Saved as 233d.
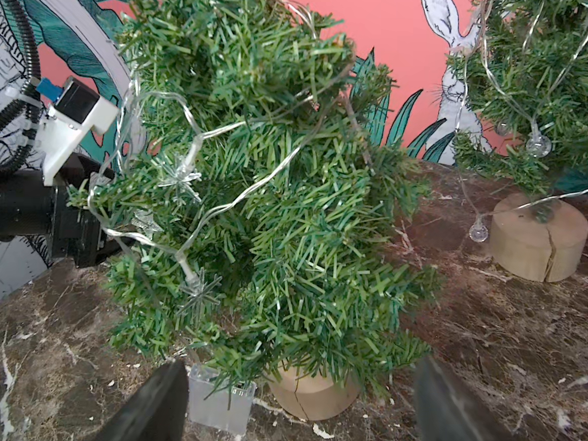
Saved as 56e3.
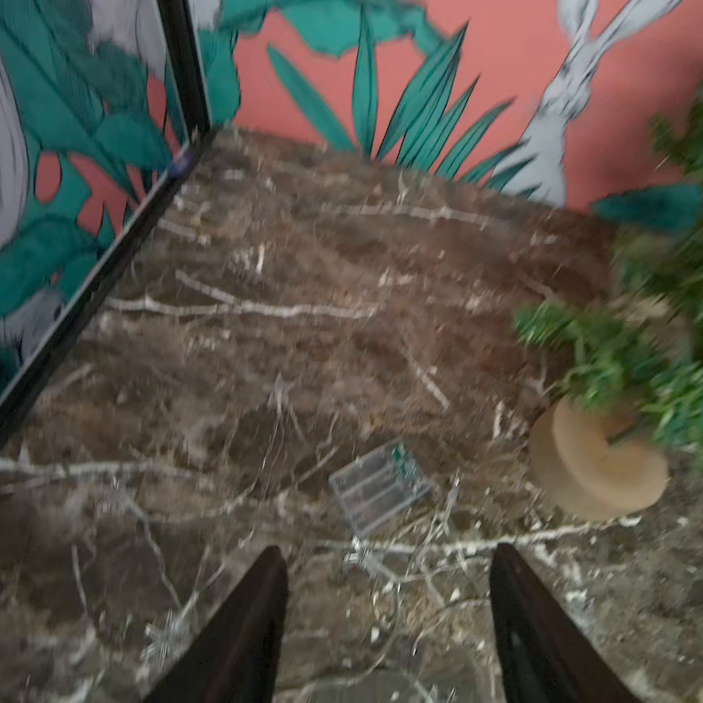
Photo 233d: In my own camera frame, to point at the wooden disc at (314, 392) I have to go down.
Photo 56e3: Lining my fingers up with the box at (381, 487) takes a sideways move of 0.3 cm to the left.
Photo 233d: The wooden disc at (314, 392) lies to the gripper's right.
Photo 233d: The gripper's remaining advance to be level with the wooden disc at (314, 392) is 13.2 cm.
